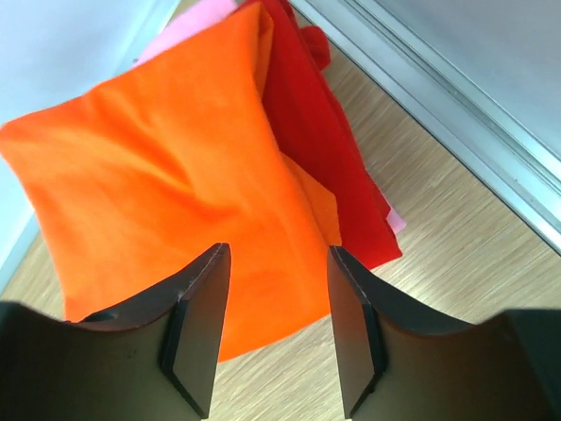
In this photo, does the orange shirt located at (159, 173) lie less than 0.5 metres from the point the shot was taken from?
yes

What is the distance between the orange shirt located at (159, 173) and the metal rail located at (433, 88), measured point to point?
The distance is about 20.6 centimetres.

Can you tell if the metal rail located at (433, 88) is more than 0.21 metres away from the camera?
yes

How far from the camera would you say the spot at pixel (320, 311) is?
21.0 centimetres from the camera.

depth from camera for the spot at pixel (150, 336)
I'd say 6.4 centimetres.

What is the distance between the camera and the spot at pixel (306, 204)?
Close to 20.5 centimetres.

